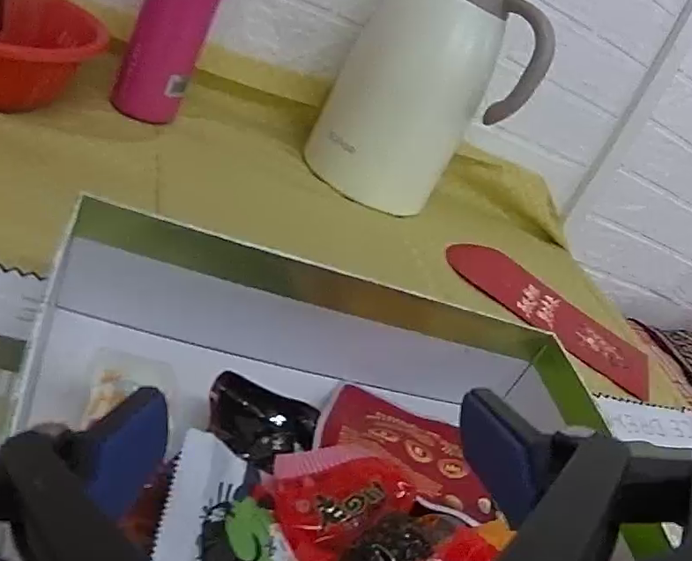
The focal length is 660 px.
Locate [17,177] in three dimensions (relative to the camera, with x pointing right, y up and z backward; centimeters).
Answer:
(-21.3, 6.5, -38.4)

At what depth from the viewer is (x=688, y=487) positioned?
8.8cm

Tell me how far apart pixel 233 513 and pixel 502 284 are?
0.433 m

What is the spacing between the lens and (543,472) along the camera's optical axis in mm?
114

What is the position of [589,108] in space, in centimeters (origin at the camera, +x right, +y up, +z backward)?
(29.9, 20.7, -74.6)

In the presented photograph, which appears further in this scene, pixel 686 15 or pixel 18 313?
pixel 686 15

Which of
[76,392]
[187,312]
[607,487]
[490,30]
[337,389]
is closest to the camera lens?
[607,487]

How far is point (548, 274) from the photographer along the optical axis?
68.0 cm

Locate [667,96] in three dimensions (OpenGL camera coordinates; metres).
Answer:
(0.419, 0.233, -0.755)

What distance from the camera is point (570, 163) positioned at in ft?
2.591

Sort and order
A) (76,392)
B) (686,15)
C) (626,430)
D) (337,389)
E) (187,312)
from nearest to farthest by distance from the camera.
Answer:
(76,392) < (187,312) < (337,389) < (626,430) < (686,15)

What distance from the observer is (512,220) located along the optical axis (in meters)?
0.762

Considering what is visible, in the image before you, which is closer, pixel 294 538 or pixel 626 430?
pixel 294 538

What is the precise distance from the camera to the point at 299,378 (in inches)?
13.98

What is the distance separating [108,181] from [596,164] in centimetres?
61.6

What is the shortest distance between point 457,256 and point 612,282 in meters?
0.440

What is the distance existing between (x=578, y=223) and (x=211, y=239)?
0.660 metres

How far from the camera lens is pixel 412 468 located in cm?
27.8

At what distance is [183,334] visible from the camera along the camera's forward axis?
0.331 m

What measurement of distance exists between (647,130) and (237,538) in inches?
30.49

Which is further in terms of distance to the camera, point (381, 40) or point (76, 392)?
point (381, 40)

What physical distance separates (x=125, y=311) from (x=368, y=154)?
0.326 metres

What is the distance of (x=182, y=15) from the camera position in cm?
49.8
